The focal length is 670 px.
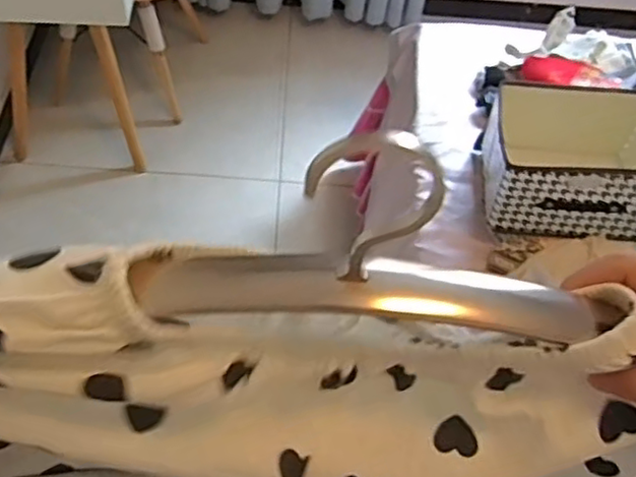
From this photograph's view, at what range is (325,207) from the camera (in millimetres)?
1794

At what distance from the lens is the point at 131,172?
189.7 cm

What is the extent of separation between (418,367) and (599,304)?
0.317 ft

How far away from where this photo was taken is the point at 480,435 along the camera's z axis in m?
0.369

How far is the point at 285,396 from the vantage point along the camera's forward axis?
36.9 cm

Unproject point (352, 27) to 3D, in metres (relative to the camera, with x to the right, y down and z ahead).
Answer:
(0.111, -0.694, 2.249)

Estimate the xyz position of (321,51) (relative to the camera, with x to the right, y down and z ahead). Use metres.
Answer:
(0.010, -0.590, 2.144)

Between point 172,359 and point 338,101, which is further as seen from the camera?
point 338,101

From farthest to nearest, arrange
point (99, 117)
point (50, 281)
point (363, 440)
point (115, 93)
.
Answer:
1. point (99, 117)
2. point (115, 93)
3. point (363, 440)
4. point (50, 281)

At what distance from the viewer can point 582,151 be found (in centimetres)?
124.7

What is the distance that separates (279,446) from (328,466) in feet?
0.097

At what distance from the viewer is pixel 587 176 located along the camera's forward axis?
1.020 metres

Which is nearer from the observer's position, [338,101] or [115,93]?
[115,93]

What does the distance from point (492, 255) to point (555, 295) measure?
82.3 centimetres

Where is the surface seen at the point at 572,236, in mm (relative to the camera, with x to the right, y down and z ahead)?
(417, -3, 1125)

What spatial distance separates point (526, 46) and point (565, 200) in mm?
487

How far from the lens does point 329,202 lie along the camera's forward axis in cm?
179.8

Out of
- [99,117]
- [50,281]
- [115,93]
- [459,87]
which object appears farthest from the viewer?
[99,117]

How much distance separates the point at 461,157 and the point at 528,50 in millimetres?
297

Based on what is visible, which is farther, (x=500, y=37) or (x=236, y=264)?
(x=500, y=37)

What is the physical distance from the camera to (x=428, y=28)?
1498 millimetres

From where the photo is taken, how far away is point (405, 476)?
373 millimetres

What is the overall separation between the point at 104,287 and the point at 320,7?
205.3 cm
